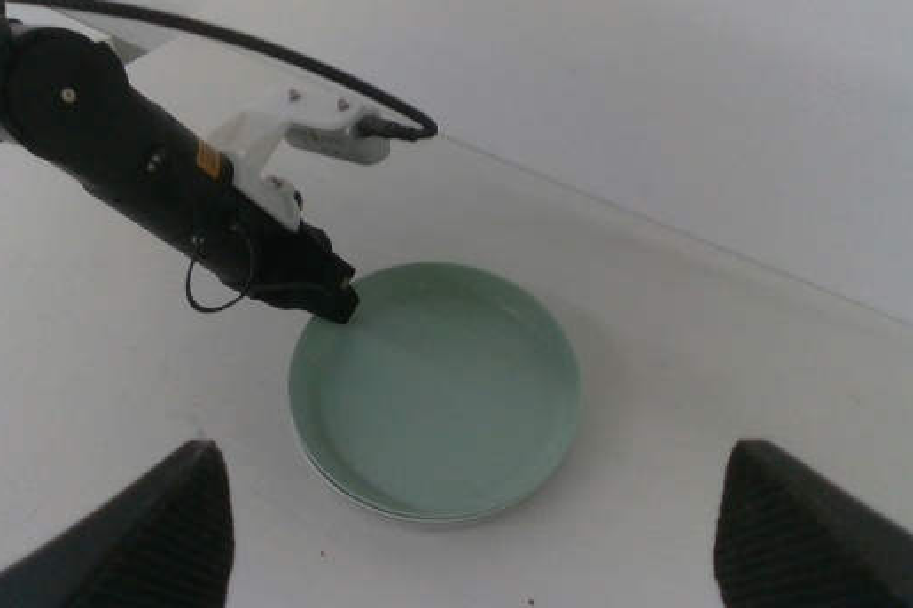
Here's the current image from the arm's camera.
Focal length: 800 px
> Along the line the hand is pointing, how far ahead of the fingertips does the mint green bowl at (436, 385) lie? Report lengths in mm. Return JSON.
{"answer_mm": 392}
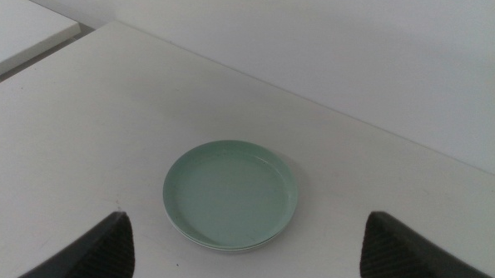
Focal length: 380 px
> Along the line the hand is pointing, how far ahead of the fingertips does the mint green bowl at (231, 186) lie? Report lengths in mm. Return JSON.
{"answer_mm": 395}
